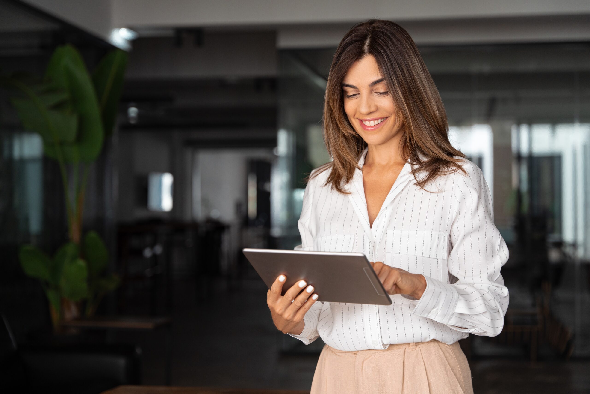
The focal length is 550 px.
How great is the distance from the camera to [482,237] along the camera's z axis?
3.60ft

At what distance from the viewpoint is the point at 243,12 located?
4285 mm

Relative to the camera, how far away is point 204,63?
6.22 meters

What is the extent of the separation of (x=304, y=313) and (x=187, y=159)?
1142 cm

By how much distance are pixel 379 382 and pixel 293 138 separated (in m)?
3.74

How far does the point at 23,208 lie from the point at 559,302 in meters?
4.09

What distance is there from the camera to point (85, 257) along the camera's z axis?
3502mm

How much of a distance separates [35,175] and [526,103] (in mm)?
3800

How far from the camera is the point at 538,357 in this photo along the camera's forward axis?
446cm

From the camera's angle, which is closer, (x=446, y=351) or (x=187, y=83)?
(x=446, y=351)

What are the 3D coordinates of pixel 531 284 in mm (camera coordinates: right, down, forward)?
(1971, 724, 4574)

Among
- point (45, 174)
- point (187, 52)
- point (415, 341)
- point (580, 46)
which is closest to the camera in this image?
point (415, 341)

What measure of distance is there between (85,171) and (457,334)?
2863mm

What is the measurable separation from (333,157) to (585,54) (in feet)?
13.0

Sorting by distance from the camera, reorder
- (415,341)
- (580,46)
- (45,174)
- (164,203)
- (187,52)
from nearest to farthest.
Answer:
(415,341)
(45,174)
(580,46)
(187,52)
(164,203)

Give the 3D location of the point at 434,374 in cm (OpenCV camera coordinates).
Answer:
(28, 36, 111)

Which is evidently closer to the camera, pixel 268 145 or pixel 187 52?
pixel 187 52

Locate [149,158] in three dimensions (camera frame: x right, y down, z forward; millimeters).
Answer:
(-2926, -770, 11055)

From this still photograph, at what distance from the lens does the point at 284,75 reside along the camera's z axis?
185 inches

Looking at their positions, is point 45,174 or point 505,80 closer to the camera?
point 45,174

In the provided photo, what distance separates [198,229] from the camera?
8.69 m

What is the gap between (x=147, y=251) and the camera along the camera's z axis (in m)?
7.41

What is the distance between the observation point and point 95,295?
4.09m
